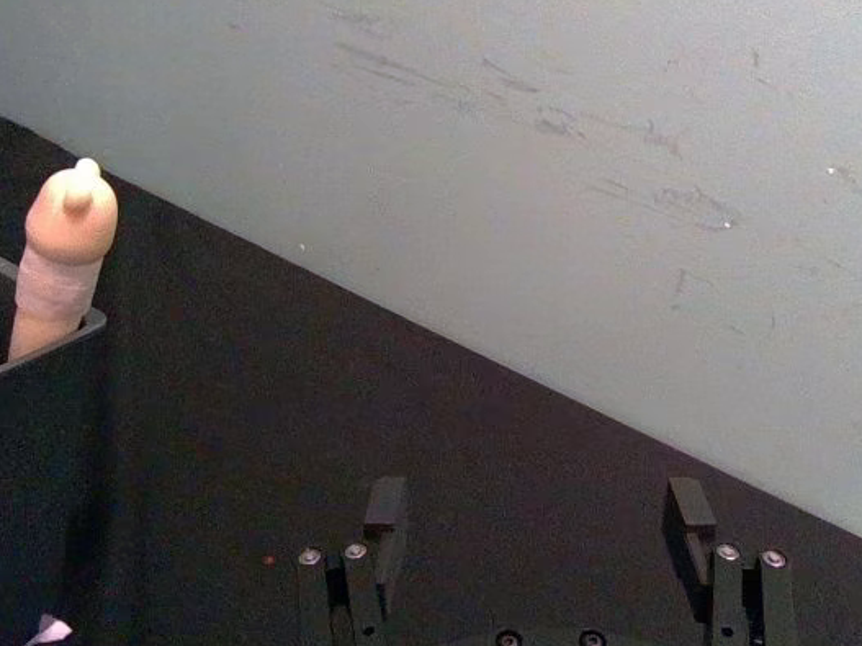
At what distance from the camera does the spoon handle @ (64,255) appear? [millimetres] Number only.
143
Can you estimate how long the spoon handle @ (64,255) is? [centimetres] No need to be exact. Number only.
5
